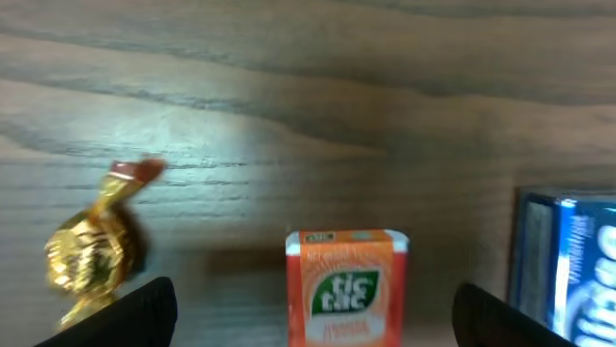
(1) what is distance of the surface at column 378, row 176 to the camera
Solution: Its depth is about 12.3 cm.
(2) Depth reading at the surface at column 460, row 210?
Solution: Estimated at 12.7 cm.
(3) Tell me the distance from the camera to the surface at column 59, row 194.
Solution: That's 11.1 cm.
